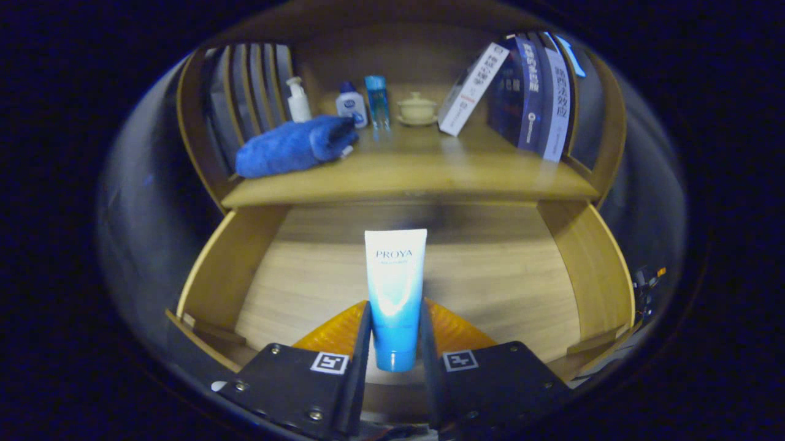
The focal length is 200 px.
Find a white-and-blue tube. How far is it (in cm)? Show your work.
Pixel: (395, 288)
Opposite edges: (368, 300), (422, 300)
Span in pixels = 422 - 368 = 54 px
Physical span ≈ 3.6 cm
Depth = focal length × physical span / span in pixels = 200 × 3.6 / 54 = 13.3 cm
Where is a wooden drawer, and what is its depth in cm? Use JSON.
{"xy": [245, 270], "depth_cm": 23.9}
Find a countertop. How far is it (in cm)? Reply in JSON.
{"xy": [417, 174], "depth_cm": 21.6}
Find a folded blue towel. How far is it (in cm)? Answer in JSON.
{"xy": [294, 147], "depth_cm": 20.5}
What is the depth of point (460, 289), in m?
0.233
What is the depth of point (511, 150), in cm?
26.8
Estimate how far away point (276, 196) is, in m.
0.211
